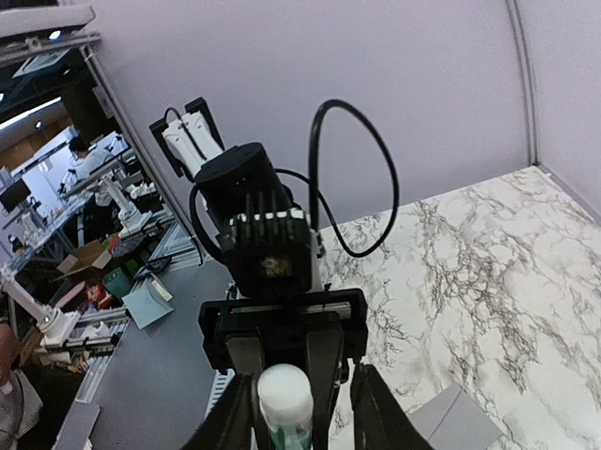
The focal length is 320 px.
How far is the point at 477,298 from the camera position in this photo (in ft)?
1.601

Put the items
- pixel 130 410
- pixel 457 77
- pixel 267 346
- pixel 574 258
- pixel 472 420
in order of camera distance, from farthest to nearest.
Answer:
pixel 457 77 → pixel 130 410 → pixel 574 258 → pixel 472 420 → pixel 267 346

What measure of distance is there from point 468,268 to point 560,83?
48.2cm

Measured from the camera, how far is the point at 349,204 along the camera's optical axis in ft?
2.856

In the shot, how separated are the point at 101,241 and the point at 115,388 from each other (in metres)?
2.609

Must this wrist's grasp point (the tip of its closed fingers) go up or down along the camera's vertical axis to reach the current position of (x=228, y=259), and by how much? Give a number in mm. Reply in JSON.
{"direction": "up", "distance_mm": 37}

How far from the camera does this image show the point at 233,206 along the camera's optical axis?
0.217m

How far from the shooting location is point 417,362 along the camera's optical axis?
1.460 feet

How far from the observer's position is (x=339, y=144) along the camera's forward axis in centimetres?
78.3

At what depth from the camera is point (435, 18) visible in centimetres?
59.4

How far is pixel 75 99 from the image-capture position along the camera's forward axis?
81.6 cm

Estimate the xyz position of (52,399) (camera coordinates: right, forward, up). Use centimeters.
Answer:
(-73.0, 69.2, -53.7)

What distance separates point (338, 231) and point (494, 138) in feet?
1.643

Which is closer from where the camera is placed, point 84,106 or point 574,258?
point 574,258

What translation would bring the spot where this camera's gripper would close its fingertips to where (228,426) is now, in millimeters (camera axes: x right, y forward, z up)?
(-16, -31, 6)

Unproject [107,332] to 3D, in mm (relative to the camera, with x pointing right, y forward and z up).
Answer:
(-540, 805, -319)

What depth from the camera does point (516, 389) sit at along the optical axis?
33.3 centimetres

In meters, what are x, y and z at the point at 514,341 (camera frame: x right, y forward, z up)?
(0.337, 0.392, -0.181)

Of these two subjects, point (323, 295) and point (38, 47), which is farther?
point (38, 47)

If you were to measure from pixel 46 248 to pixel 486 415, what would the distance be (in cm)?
370.1

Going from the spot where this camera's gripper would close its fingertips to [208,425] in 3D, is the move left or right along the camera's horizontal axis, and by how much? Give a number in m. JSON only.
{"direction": "left", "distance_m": 0.020}

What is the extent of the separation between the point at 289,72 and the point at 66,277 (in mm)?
3116

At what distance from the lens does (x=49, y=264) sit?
106.27 inches

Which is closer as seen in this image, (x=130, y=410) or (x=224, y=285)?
(x=130, y=410)

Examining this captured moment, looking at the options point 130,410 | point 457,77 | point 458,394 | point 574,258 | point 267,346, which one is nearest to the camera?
point 267,346

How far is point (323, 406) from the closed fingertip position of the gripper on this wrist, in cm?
6.0

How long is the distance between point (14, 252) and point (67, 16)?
3136 millimetres
